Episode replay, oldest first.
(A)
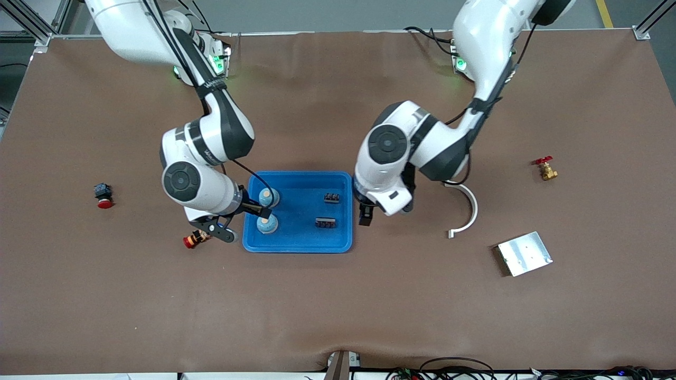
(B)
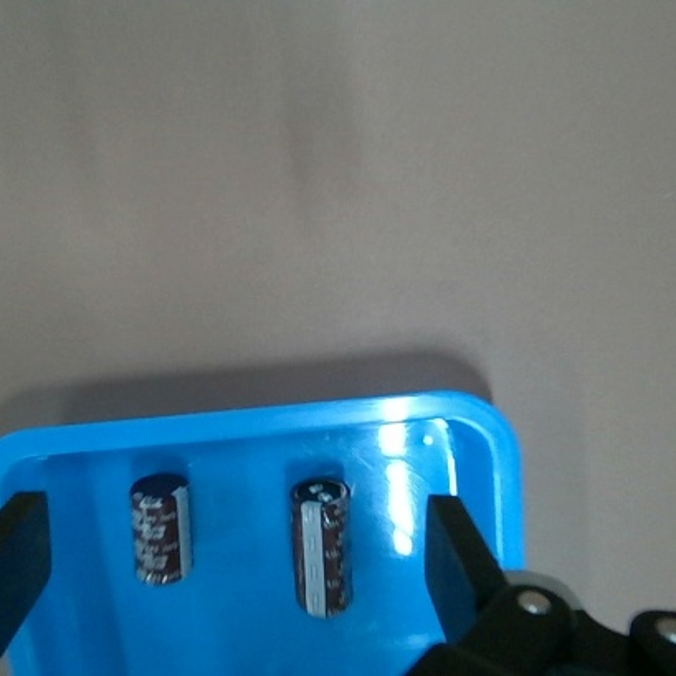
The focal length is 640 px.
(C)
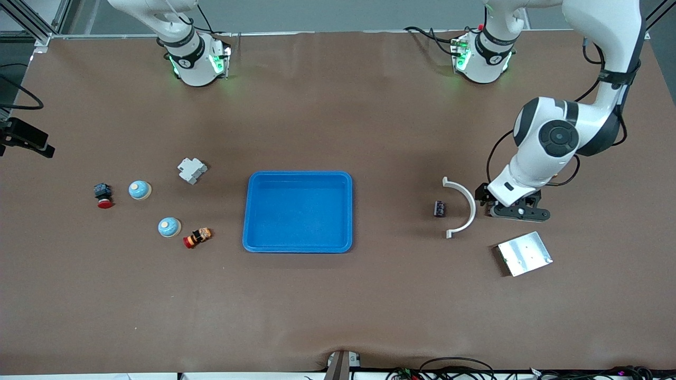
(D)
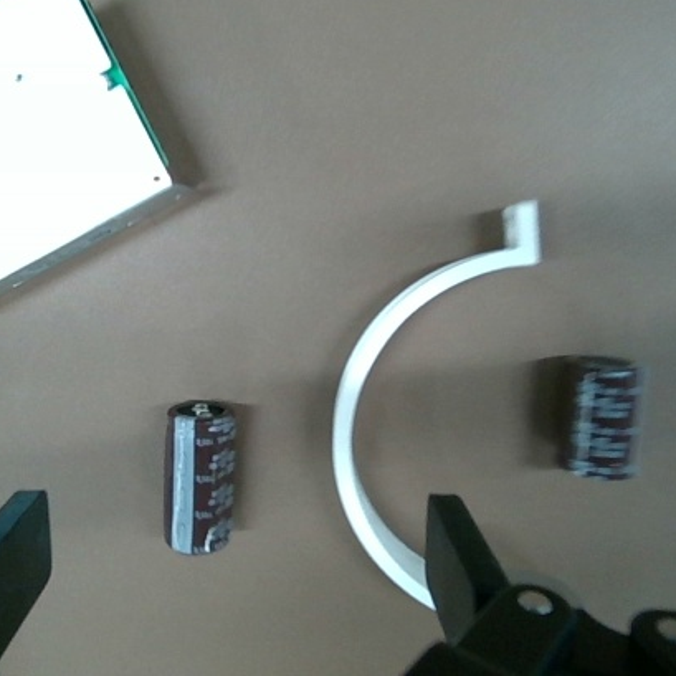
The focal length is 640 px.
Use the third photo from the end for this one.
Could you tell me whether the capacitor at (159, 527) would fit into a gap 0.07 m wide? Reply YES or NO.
YES
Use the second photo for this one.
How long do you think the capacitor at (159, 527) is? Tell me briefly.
0.053 m.
